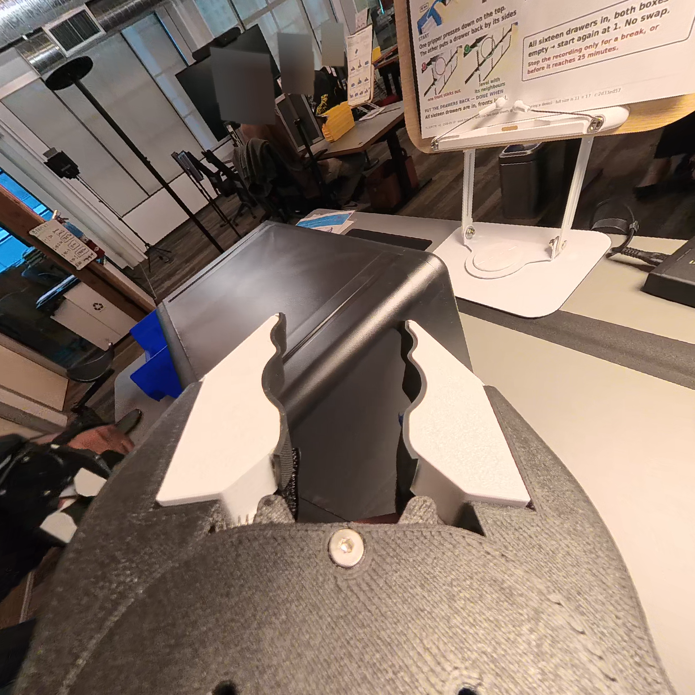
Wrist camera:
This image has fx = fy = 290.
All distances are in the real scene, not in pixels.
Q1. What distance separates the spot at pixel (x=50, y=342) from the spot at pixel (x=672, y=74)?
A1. From the spot at pixel (x=50, y=342) to the spot at pixel (x=672, y=74) it is 5.55 metres.

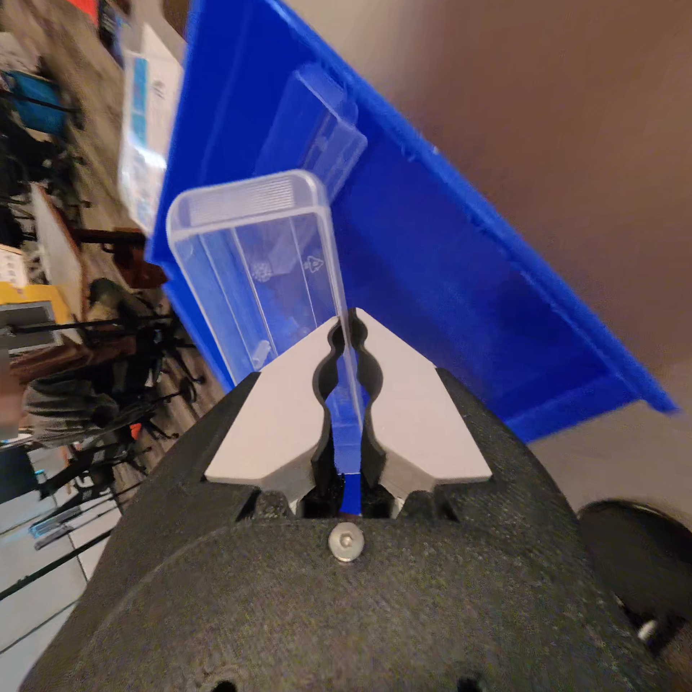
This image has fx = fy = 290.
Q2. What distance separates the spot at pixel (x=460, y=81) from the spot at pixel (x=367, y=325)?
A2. From the spot at pixel (x=460, y=81) to the spot at pixel (x=367, y=325) it is 0.18 metres.

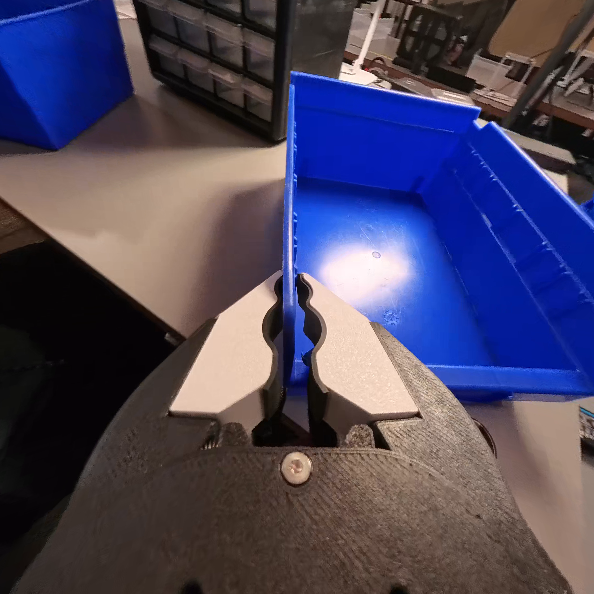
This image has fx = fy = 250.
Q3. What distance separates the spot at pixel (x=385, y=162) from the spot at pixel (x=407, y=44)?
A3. From the spot at pixel (x=385, y=162) to the spot at pixel (x=407, y=44) it is 1.88 metres.

